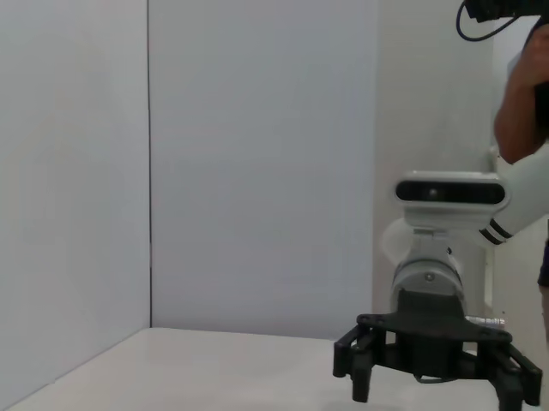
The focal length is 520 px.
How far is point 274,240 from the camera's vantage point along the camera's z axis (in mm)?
831

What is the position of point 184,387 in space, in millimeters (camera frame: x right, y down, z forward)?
(-103, 220, 641)

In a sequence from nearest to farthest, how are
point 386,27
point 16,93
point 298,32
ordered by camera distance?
point 16,93
point 298,32
point 386,27

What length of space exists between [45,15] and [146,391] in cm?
45.1

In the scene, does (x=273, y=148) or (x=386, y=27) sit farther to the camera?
(x=386, y=27)

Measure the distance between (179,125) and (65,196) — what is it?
25.0 cm

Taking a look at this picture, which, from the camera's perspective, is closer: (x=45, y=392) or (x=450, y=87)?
(x=45, y=392)

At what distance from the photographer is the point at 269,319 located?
0.842m

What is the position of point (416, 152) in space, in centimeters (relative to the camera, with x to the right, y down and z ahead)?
(36.6, -13.7, 130.1)

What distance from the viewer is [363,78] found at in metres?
0.798

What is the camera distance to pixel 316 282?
0.828 metres

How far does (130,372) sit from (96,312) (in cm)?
9.8

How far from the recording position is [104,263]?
2.397 feet

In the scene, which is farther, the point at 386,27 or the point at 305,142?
the point at 386,27

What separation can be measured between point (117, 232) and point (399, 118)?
0.776 metres

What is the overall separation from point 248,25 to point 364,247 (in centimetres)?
38.9

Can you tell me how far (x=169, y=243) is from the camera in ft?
2.807

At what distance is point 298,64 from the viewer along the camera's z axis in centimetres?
80.5

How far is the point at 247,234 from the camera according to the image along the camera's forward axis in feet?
2.745

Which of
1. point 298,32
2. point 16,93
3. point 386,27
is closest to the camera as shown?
point 16,93

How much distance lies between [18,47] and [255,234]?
0.426 m

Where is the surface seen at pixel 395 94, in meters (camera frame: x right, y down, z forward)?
(0.300, -0.270, 1.247)

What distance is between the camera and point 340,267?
82.3 centimetres
